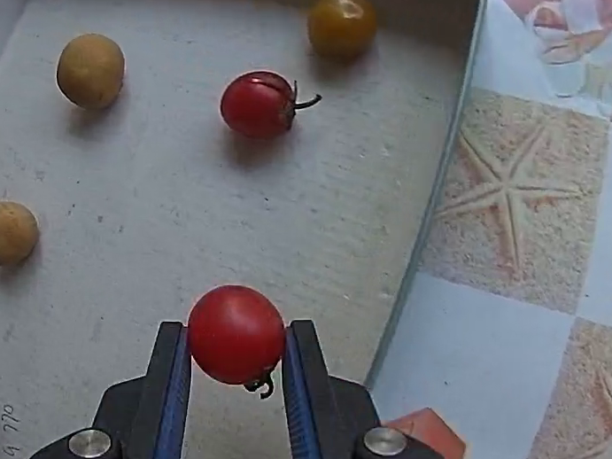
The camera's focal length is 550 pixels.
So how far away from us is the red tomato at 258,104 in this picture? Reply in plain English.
The red tomato at 258,104 sits about 16.4 cm away.
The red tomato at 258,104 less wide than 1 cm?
no
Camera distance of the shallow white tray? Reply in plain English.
Approximately 19.0 cm.
